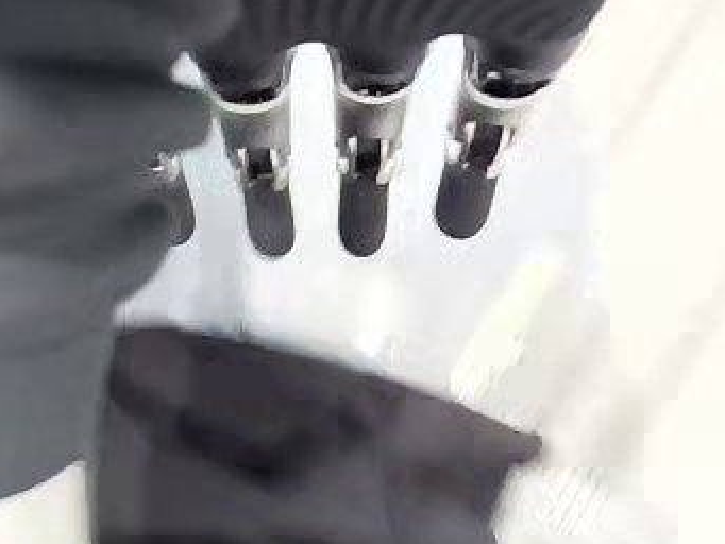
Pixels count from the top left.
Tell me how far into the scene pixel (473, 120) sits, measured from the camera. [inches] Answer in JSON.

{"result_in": 5.4}

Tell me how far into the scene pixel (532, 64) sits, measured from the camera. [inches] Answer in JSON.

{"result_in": 4.3}

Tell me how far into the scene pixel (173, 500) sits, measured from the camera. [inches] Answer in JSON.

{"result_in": 6.9}

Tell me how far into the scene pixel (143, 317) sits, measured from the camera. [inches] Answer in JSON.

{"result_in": 9.3}

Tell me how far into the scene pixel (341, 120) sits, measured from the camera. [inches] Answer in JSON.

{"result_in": 6.1}

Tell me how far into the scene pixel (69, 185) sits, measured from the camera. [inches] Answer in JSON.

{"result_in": 2.1}

